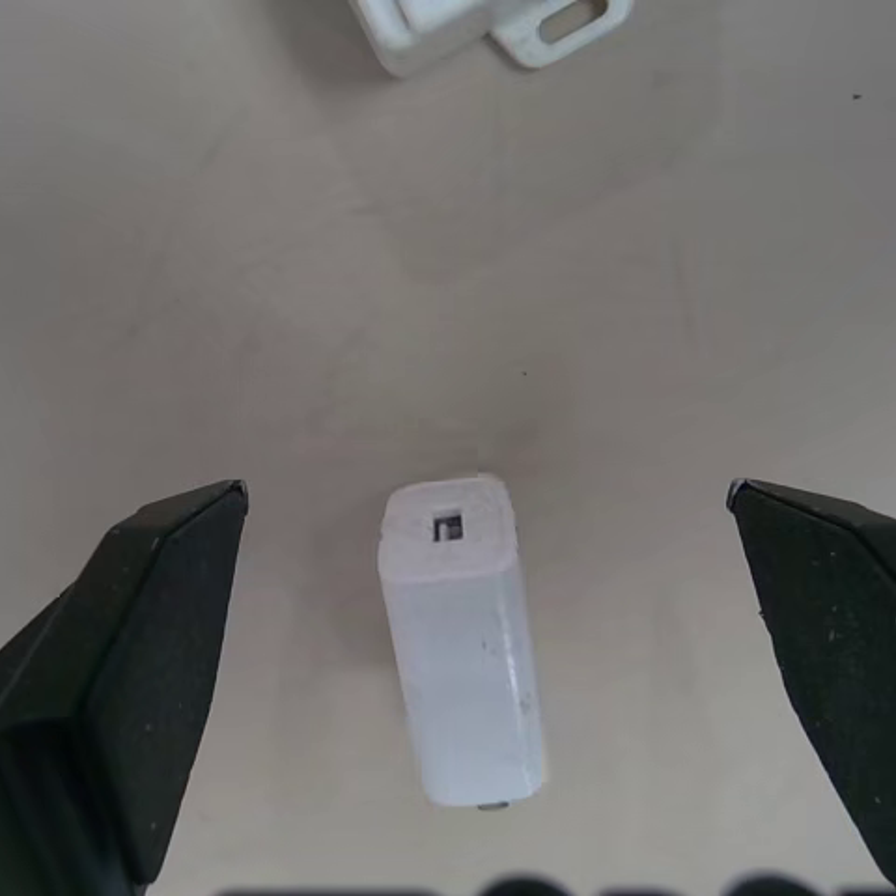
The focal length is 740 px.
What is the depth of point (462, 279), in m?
0.130
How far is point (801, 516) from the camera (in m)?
0.085
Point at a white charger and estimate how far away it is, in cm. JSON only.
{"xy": [452, 587], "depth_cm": 10.8}
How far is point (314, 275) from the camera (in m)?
0.130
